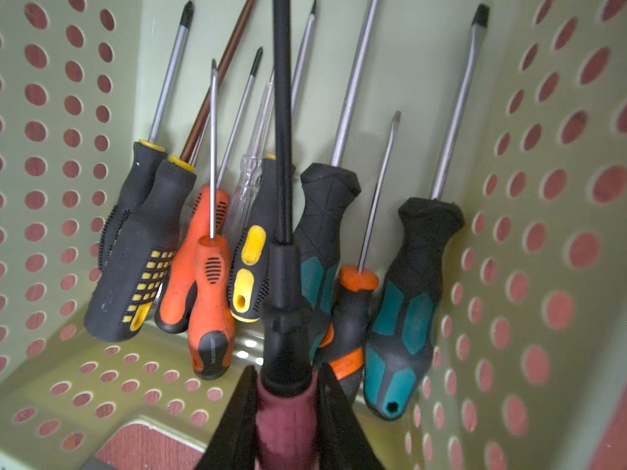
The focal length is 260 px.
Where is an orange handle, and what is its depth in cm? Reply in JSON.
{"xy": [212, 322], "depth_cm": 14.1}
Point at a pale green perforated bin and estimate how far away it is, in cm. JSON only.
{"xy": [562, 257], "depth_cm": 6.7}
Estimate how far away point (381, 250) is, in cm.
14.0
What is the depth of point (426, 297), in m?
0.12
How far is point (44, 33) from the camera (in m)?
0.11
